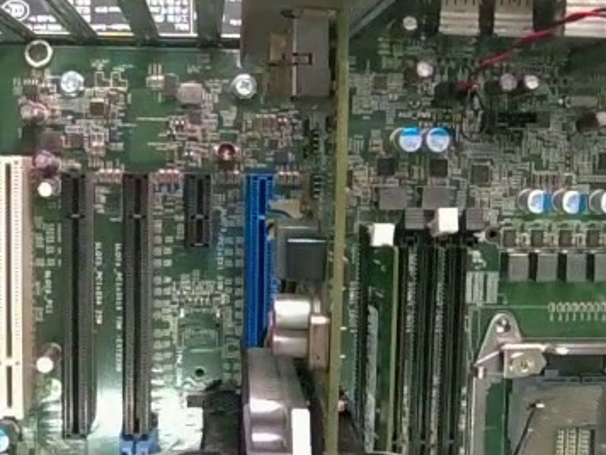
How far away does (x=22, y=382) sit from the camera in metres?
0.212

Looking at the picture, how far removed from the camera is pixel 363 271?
23.6 centimetres

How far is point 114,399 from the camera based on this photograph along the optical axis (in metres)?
0.229

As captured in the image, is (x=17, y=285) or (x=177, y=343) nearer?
(x=17, y=285)

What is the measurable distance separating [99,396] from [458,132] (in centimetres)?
15.5

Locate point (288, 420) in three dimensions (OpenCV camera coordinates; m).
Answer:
(-0.003, 0.034, 0.120)

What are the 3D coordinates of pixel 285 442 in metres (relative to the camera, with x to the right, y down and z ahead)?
(-0.003, 0.036, 0.116)

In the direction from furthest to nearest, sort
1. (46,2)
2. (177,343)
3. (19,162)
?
(177,343) > (19,162) > (46,2)

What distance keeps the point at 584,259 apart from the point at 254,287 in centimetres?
11.5

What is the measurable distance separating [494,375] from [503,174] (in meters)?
0.071

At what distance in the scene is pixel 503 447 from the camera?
0.250 meters

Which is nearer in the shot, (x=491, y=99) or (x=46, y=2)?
(x=46, y=2)

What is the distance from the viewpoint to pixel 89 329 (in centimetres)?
22.5

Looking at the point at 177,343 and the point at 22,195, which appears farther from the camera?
the point at 177,343

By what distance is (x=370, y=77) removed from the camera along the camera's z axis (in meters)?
0.232

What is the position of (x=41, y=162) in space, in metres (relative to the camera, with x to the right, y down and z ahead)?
(-0.084, -0.021, 0.208)

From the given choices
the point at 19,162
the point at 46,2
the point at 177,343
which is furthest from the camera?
the point at 177,343

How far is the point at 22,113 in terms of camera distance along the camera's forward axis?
0.676ft

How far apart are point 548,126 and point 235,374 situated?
139 millimetres

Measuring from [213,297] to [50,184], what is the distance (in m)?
0.067

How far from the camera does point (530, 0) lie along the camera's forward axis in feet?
0.724

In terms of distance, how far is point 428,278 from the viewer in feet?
0.778

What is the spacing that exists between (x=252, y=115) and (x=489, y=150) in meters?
0.084
